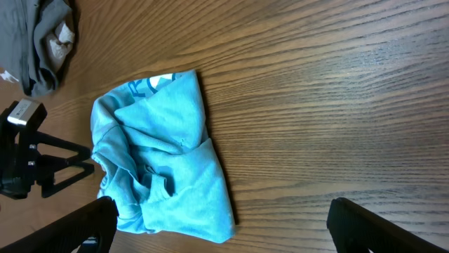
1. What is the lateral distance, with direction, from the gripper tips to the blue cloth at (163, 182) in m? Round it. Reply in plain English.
Looks like 0.07 m left.
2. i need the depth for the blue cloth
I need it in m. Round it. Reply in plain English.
0.28 m or so.
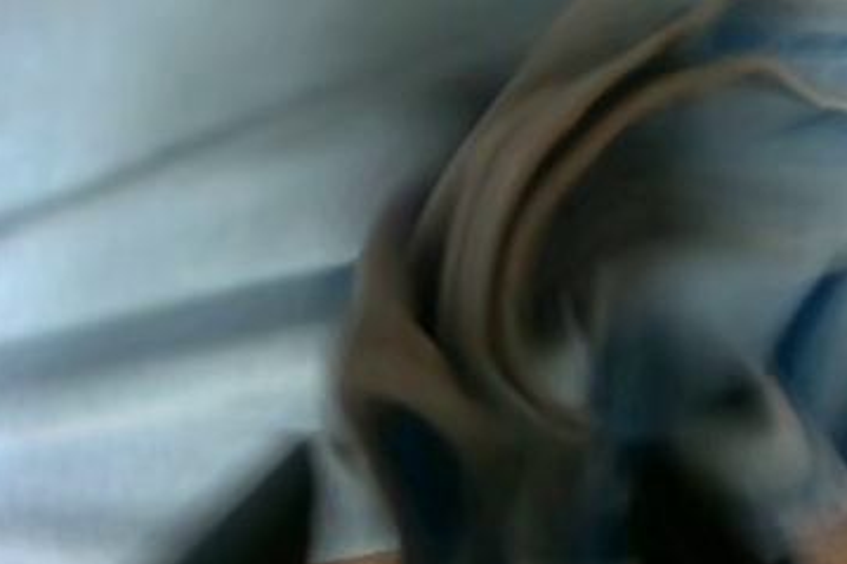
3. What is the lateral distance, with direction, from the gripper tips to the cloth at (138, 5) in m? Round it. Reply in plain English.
Looks like 0.06 m left.
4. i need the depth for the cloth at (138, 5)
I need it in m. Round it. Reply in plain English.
0.13 m or so.
